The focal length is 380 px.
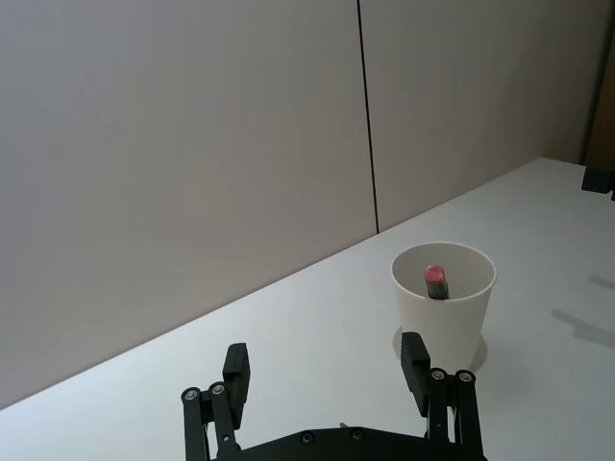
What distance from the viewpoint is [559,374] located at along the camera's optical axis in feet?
1.108

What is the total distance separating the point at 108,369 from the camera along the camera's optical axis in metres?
0.428

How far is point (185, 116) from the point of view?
403 mm

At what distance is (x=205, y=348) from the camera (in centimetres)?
43.3

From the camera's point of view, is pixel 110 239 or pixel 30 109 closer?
pixel 30 109

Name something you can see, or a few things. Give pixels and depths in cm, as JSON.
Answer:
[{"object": "pen holder", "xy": [444, 303], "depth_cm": 29.0}]

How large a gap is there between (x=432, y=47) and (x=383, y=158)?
169 mm

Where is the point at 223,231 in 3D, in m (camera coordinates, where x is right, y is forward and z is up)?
(-0.106, 0.470, -0.009)

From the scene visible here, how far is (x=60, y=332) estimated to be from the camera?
41.0cm

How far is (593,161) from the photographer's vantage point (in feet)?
2.639

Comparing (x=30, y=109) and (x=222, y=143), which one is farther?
(x=222, y=143)

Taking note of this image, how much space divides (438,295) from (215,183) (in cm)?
28.1

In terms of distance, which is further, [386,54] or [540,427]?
[386,54]

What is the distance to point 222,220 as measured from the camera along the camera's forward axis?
46.4 centimetres

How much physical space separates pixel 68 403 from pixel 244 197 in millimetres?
288

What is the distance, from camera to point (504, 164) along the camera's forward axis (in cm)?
70.6

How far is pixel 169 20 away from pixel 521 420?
1.568 ft

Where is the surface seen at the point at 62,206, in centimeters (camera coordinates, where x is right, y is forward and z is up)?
(-24.5, 37.3, 1.8)
